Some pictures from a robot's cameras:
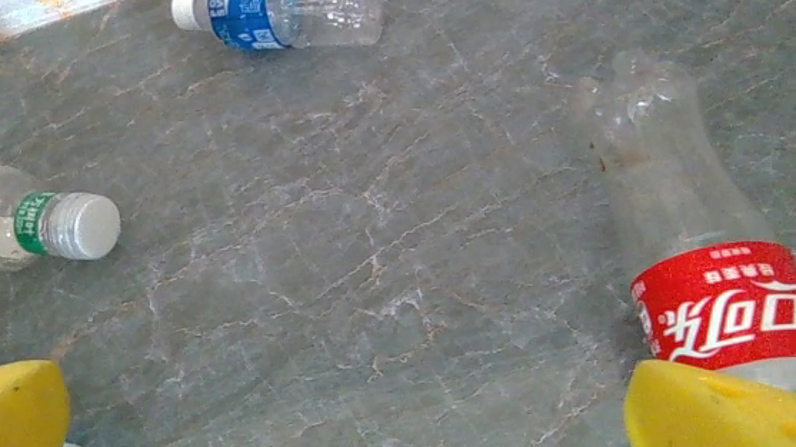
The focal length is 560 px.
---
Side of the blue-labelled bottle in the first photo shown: left.
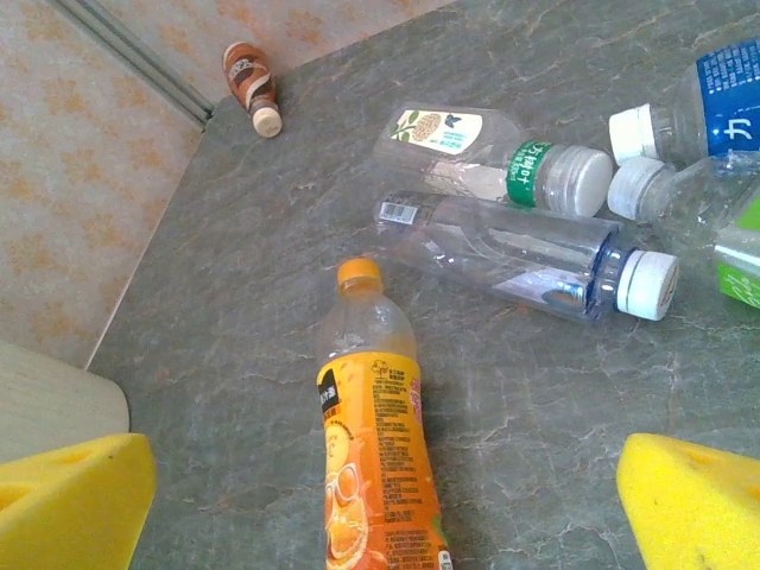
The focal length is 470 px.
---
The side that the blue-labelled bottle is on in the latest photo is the right.
